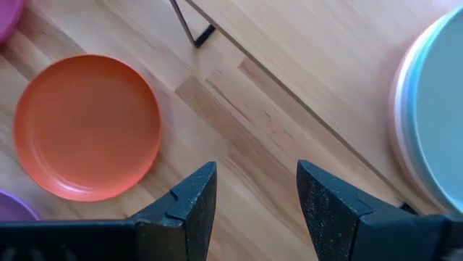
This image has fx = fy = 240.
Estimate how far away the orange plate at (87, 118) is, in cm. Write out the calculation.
Real span ≈ 19.9 cm
Edges: (87, 55), (87, 201)
Apparent span = 201 − 55 = 146 px
Distance = focal length × real span ÷ apparent span = 240 × 19.9 ÷ 146 = 32.7 cm
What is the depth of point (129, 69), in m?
0.320
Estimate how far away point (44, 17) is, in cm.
34.7
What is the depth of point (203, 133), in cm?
34.8
